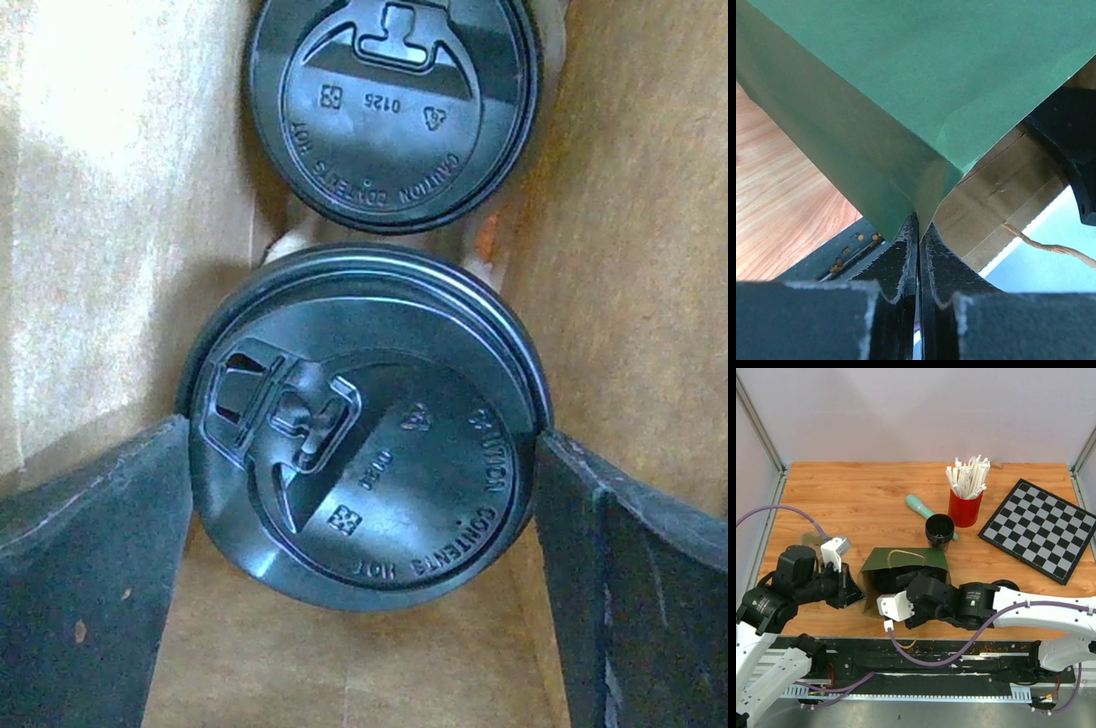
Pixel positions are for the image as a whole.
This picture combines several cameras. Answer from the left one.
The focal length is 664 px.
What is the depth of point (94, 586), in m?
0.10
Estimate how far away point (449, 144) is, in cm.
17.2
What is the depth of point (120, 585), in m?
0.11
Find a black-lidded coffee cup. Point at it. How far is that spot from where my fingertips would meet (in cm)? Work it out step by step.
Where the fingertips would meet: pixel (361, 434), depth ≈ 14.9 cm
Black-lidded coffee cup: pixel (366, 428), depth ≈ 14.2 cm
Forward = object depth − fingertip depth = 14.2 − 14.9 = -0.7 cm
Right of the fingertips ≈ 0.1 cm
Down from the fingertips ≈ -0.2 cm
Straight-line distance = √(forward² + right² + down²) = √((-0.7)² + 0.1² + (-0.2)²) = 0.7 cm
